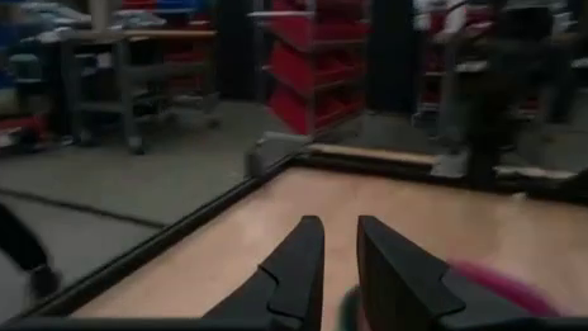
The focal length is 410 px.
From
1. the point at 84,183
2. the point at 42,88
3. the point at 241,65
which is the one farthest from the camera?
the point at 241,65

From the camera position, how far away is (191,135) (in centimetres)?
416.3

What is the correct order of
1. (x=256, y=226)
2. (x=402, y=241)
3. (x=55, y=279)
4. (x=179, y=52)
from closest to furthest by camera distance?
(x=402, y=241) < (x=256, y=226) < (x=55, y=279) < (x=179, y=52)

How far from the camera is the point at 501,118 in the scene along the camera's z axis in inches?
26.22

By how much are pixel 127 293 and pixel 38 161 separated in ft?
11.290

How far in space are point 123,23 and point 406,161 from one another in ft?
14.066

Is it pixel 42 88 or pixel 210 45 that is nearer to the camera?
pixel 42 88

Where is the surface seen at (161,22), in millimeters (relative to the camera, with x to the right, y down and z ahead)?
(-1428, -1548, 4454)

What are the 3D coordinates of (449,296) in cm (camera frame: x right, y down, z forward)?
(2.4, 2.0, 6.3)

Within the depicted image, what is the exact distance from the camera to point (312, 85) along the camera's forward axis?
308.2 centimetres

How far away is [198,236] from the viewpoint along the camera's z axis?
565 mm

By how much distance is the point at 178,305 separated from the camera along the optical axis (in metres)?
0.423

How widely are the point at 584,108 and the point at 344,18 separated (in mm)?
3419

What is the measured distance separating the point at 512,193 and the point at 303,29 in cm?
244.1

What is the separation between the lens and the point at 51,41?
3.565 m

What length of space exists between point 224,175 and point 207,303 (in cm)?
261.8

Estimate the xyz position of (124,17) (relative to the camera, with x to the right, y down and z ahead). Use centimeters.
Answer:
(-176.7, -155.1, 431.6)

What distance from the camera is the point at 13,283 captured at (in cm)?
173.8

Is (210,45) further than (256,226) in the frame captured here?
Yes

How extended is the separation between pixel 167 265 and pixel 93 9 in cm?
506.4

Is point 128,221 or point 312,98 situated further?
point 312,98

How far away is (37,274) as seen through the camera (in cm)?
166.4

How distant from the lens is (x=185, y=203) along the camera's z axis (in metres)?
2.529
